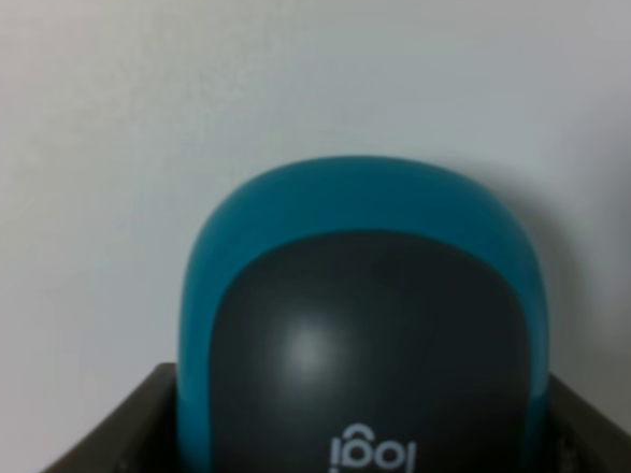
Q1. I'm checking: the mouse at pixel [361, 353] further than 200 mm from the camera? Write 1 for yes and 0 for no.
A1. 0

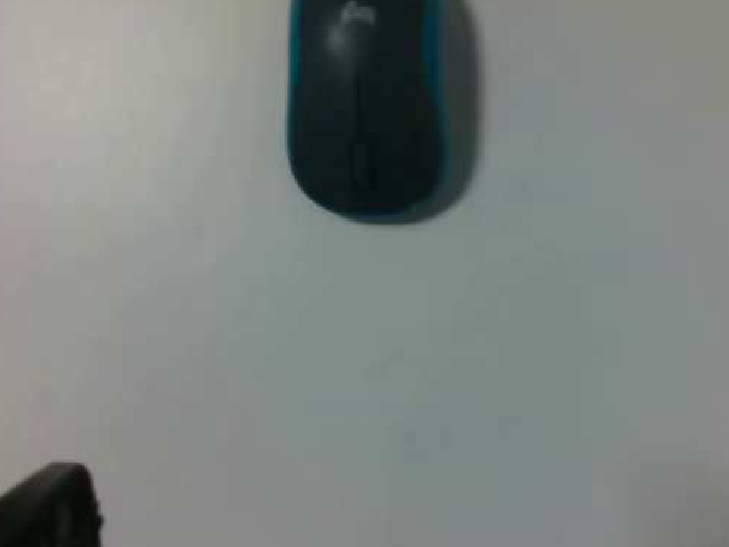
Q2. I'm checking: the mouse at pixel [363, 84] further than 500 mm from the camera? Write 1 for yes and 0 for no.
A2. 0

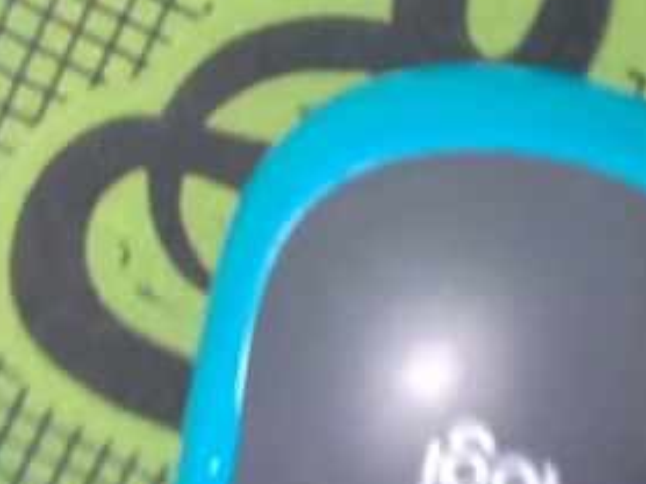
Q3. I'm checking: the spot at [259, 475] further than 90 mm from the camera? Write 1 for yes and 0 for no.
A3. 1

